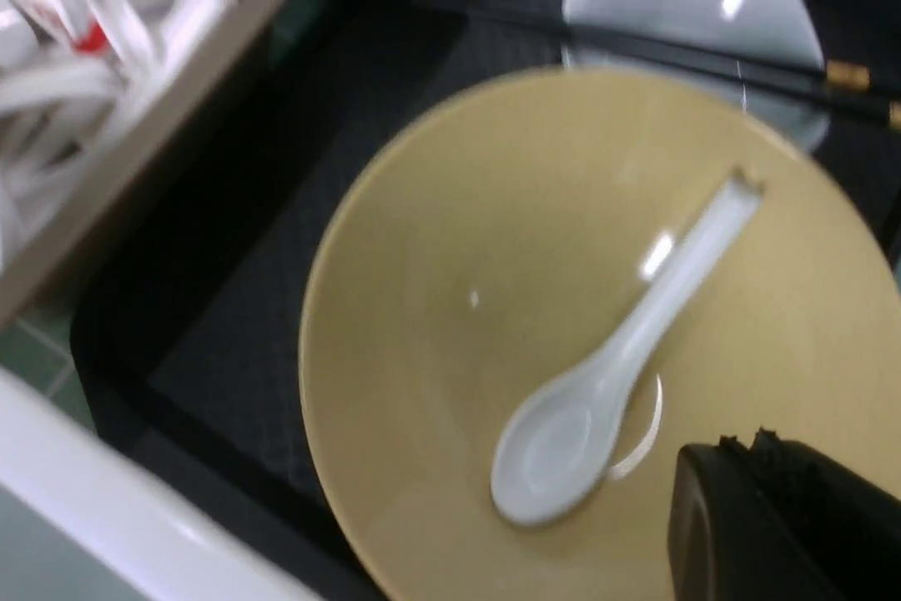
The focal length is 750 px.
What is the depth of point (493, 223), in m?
0.331
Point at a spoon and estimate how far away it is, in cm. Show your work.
Position in the image: (569, 426)
Opposite edges: (507, 519), (744, 175)
Span in pixels = sqrt((744 - 507)**2 + (519 - 175)**2) = 418 px
Real span ~ 17.4 cm
Distance from the camera = focal length * real span / span in pixels = 750 * 17.4 / 418 = 31.2 cm
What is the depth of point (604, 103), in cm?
31.6
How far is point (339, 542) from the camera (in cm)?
31.2
